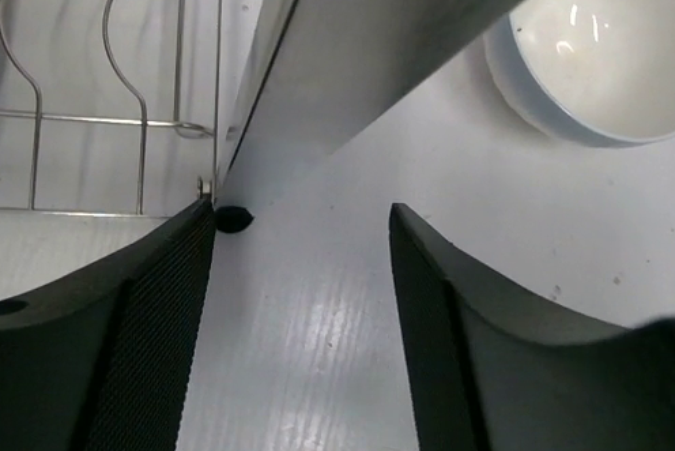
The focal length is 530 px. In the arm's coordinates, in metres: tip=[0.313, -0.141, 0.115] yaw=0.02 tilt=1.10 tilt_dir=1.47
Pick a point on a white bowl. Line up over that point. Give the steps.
White bowl: pixel (604, 60)
Where the gripper would land: (256, 228)
Gap right in the image ≈ 0.201 m
Gap up in the image ≈ 0.101 m
Image right, in the arm's axes = (cos(yaw), sin(yaw)) = (cos(0.02), sin(0.02)) = (1.000, 0.020)
Image up, in the arm's axes = (-sin(yaw), cos(yaw)) = (-0.020, 1.000)
Move = gap right × image right + gap up × image up = 0.201 × (1.000, 0.020) + 0.101 × (-0.020, 1.000) = (0.199, 0.105) m
New position = tip + move = (0.313, -0.141) + (0.199, 0.105) = (0.512, -0.036) m
Distance to move = √(0.199² + 0.105²) = 0.225 m
Lined up already (within 0.02 m)? 0.225 ≥ 0.02, so no
